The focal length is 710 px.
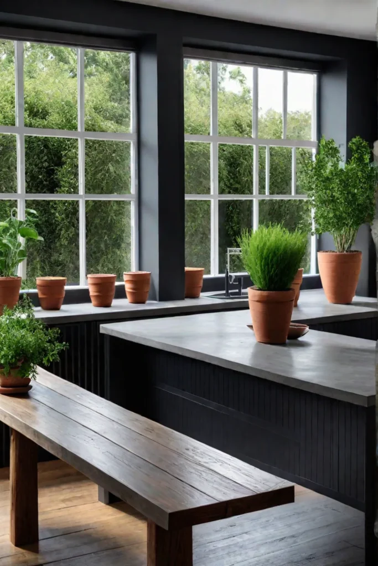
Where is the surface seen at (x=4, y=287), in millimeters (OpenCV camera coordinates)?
(-1123, 25, 4309)

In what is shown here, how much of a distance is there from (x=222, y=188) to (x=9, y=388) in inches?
120

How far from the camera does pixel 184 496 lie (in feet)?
6.35

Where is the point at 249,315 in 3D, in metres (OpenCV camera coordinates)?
(0.35, 0.19, 4.12)

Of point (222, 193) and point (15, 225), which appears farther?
point (222, 193)

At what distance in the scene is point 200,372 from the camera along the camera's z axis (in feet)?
11.5

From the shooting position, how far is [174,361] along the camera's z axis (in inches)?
146

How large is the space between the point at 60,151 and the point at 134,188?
63cm

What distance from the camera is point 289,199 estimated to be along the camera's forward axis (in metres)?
6.10

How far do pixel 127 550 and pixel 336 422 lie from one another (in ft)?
3.93

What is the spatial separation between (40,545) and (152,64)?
3342 mm

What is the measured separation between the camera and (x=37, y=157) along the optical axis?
16.1ft

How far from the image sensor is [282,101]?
5.97 metres

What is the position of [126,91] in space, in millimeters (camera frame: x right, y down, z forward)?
(-462, -1417, 5242)

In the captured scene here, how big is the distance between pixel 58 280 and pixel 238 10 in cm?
234

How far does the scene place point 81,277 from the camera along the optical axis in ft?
16.8

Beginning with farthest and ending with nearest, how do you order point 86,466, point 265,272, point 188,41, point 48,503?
1. point 188,41
2. point 48,503
3. point 265,272
4. point 86,466

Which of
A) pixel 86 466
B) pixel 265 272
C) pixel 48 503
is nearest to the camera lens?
pixel 86 466

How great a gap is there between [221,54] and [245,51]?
0.81ft

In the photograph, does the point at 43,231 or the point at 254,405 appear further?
the point at 43,231

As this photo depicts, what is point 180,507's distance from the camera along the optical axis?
1851 mm

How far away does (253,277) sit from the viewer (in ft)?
10.4

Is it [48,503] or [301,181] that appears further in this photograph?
[301,181]
